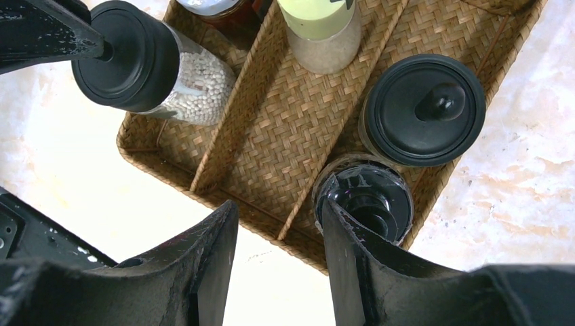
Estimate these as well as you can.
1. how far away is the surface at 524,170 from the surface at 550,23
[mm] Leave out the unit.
122
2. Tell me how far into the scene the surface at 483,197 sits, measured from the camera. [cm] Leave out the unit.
25.8
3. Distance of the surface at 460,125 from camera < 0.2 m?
yes
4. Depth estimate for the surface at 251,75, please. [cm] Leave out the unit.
24.4
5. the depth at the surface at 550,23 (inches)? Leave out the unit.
9.4
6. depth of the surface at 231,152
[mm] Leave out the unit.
281
